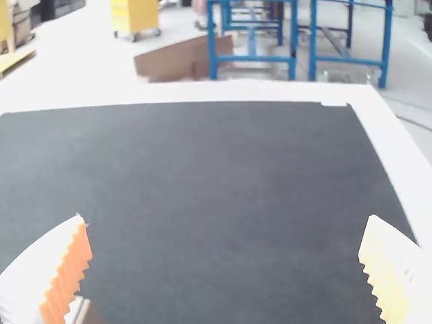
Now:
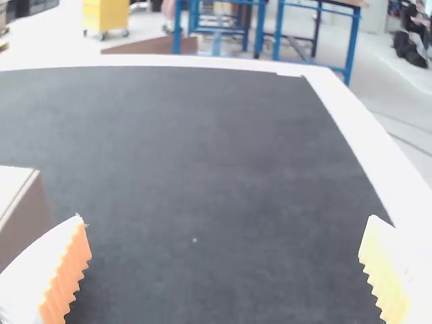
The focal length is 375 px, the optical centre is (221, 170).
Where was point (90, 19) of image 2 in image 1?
[119, 21]
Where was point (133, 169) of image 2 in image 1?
[182, 255]
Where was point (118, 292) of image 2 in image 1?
out of view
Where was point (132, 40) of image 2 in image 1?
[165, 42]
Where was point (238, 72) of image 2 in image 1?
[281, 104]
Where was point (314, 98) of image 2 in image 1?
[361, 135]
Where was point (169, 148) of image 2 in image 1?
[217, 224]
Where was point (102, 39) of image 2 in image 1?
[134, 40]
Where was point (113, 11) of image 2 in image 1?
[142, 11]
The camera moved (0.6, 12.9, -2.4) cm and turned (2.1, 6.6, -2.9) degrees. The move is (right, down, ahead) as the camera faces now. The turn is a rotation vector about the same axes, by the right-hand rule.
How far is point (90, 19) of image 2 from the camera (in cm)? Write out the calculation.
In image 1: (119, 21)
Lens distortion: too large to triangulate
Estimated depth: about 443.3 cm
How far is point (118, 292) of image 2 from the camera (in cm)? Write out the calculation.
In image 1: out of view, so can't triangulate
Estimated depth: about 31.4 cm
